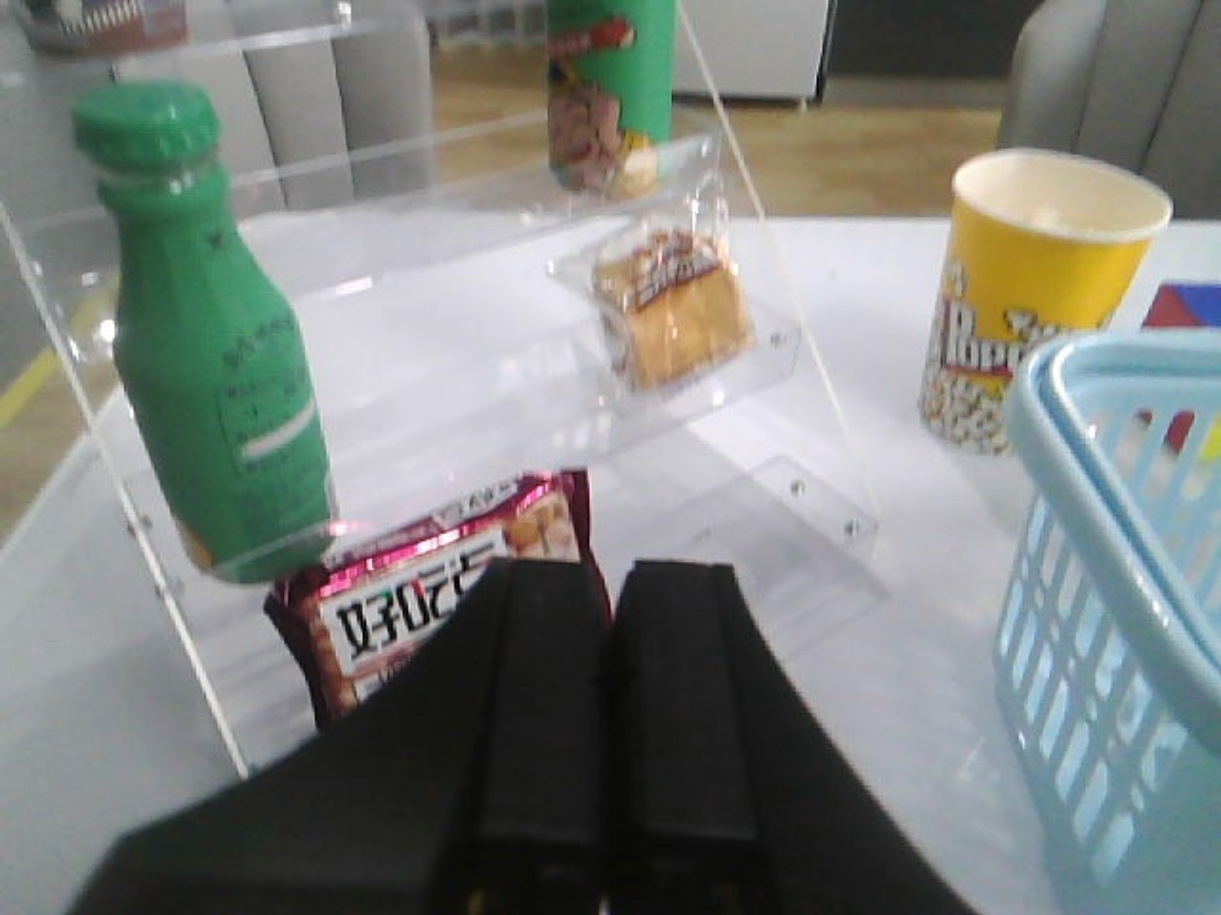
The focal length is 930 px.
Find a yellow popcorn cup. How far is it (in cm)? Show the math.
Pixel: (1057, 275)
Edges: (927, 424), (1085, 158)
Apparent size = sqrt((1085 - 927)**2 + (424 - 158)**2) = 309 px
Physical size ~ 19.3 cm
Depth = focal length * physical size / apparent size = 930 * 19.3 / 309 = 58.1 cm
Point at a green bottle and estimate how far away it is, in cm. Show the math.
Pixel: (210, 351)
Edges: (119, 84), (283, 574)
Apparent size = sqrt((283 - 119)**2 + (574 - 84)**2) = 517 px
Physical size ~ 19.2 cm
Depth = focal length * physical size / apparent size = 930 * 19.2 / 517 = 34.5 cm
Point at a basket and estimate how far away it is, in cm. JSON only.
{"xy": [1117, 542], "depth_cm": 31.0}
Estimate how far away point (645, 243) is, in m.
0.48
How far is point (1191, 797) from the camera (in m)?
0.30
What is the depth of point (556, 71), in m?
0.47
